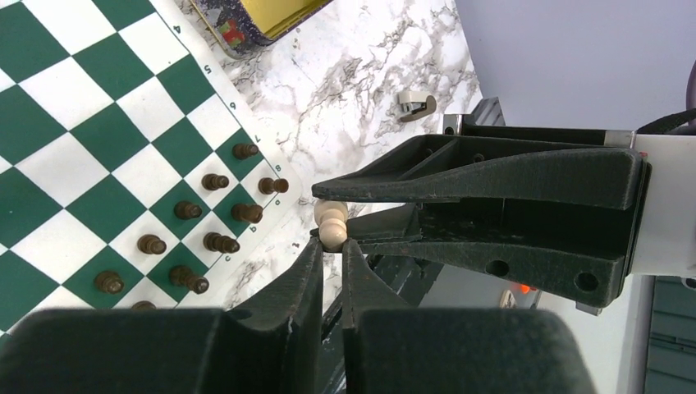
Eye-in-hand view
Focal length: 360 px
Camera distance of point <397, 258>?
~20.2 in.
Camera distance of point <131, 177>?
~10.6 in.
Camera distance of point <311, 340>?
~4.2 in.
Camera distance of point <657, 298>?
~85.2 in.
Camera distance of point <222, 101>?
~12.6 in.
